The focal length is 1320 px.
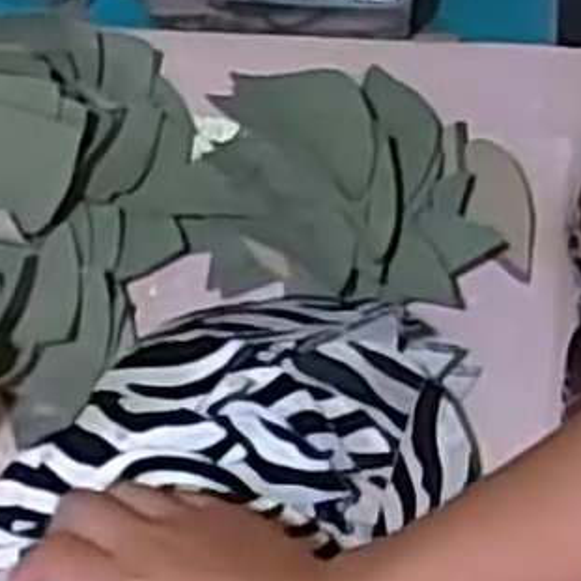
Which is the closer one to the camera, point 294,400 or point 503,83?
point 294,400

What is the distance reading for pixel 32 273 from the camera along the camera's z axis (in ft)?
2.101

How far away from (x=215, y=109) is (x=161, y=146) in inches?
1.33

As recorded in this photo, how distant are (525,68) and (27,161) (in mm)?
257

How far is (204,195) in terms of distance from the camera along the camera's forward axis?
25.65 inches

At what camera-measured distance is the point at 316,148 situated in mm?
631

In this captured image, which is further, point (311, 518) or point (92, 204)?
point (92, 204)

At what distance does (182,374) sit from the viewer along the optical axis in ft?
1.958

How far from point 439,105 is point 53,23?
200 millimetres

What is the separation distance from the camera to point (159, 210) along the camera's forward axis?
661 mm

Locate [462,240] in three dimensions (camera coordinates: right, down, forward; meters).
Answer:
(0.081, -0.024, 0.620)

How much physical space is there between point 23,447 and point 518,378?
0.231 metres

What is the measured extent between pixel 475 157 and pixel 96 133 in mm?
188

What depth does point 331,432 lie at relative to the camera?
0.585 m

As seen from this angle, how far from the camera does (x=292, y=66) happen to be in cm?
68.6

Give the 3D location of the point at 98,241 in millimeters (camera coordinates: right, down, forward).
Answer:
(-92, -24, 639)

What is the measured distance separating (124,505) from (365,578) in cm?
10.1

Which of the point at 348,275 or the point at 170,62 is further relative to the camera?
the point at 170,62

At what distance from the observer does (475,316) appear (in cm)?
62.8

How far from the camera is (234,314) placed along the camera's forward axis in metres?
0.618

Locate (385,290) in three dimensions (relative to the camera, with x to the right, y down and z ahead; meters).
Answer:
(0.044, 0.000, 0.618)
